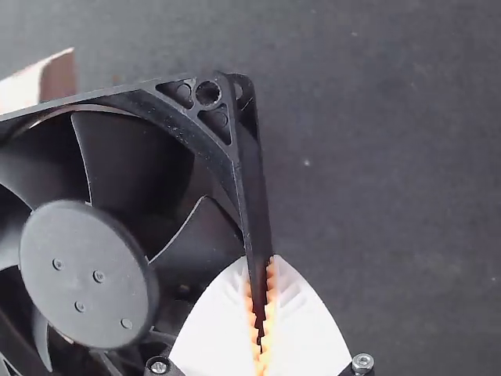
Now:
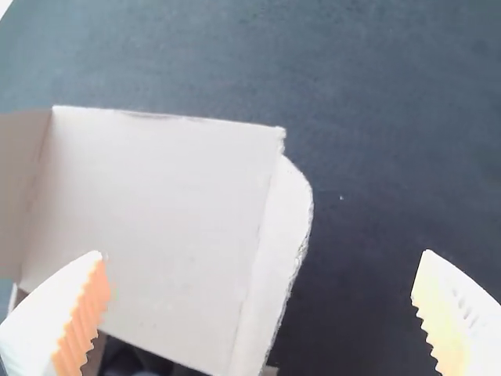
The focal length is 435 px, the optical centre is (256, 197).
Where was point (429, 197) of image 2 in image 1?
[223, 52]
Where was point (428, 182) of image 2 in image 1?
[220, 42]
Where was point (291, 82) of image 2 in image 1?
[125, 19]
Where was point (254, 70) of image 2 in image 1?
[103, 22]
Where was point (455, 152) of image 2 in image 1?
[237, 15]
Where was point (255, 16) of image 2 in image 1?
out of view
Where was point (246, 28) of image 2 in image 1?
out of view
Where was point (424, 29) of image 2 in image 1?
out of view
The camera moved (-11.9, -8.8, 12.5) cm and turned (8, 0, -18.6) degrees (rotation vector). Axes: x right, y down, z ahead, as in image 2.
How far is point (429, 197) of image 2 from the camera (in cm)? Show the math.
In image 1: (223, 52)
Lens distortion: too large to triangulate
Depth by eye: about 28.9 cm
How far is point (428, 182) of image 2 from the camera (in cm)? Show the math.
In image 1: (220, 42)
Lens distortion: too large to triangulate
Depth by eye: about 29.2 cm
